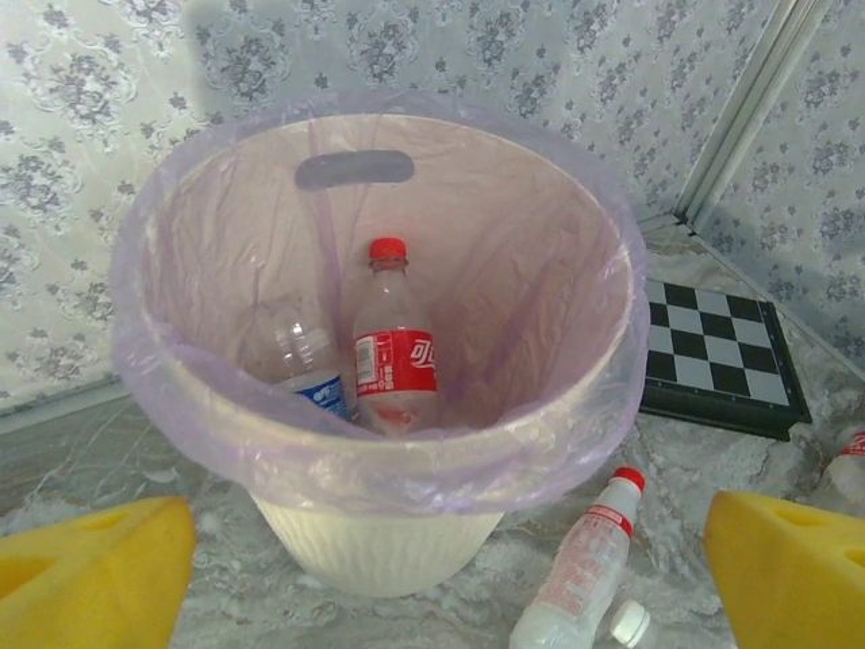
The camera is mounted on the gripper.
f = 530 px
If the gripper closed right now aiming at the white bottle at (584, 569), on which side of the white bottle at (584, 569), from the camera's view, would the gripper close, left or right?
Left.
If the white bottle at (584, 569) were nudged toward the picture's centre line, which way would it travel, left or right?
Left.
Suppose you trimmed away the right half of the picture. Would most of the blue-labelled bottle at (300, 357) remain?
Yes.
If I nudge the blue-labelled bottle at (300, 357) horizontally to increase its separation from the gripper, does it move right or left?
Left.
